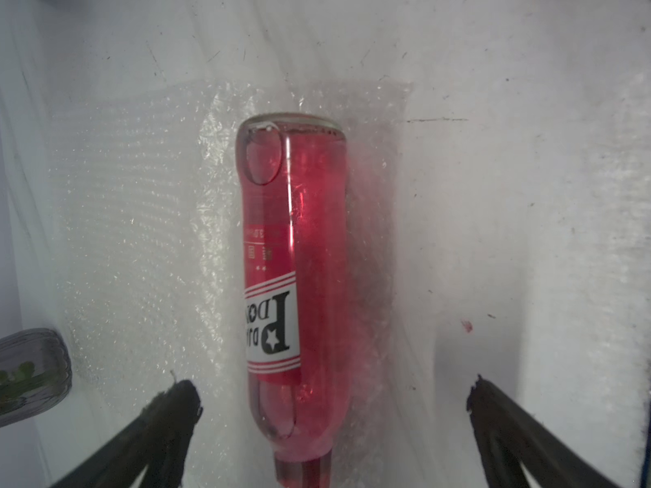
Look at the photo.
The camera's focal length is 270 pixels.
[request] In this picture, how far from the camera is the spot at <323, 285>?
A) 13.0 cm B) 28.5 cm
[reply] A)
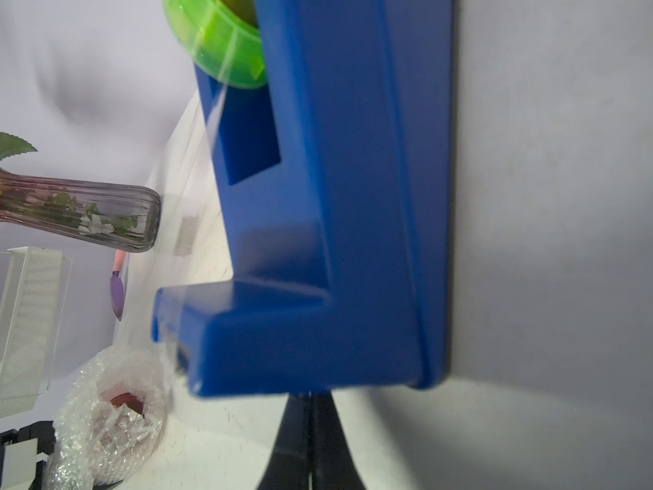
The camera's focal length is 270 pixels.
[request] In this picture, how far from the camera is the wine bottle @ <128, 400>?
A) 25.9 cm B) 40.2 cm
[reply] A)
